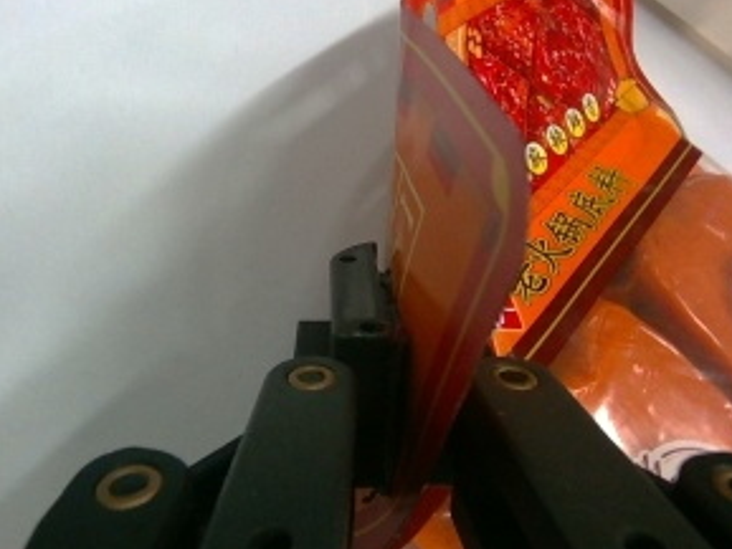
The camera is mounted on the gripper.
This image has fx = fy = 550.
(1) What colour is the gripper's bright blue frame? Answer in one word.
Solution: Black
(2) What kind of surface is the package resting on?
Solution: A plain white surface
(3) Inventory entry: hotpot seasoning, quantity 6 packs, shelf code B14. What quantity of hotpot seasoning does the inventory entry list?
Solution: The entry lists 6 packs of hotpot seasoning.
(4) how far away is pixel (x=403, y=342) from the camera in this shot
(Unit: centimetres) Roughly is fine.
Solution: 8
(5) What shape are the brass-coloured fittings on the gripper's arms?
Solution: Round rings
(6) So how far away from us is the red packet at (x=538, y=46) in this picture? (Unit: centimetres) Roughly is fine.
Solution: 15
